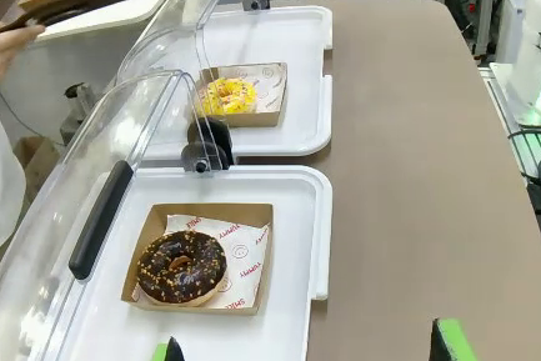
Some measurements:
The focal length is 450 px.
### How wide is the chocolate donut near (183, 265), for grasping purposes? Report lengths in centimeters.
approx. 9.0 centimeters

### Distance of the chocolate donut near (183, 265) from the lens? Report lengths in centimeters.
approx. 45.2 centimeters

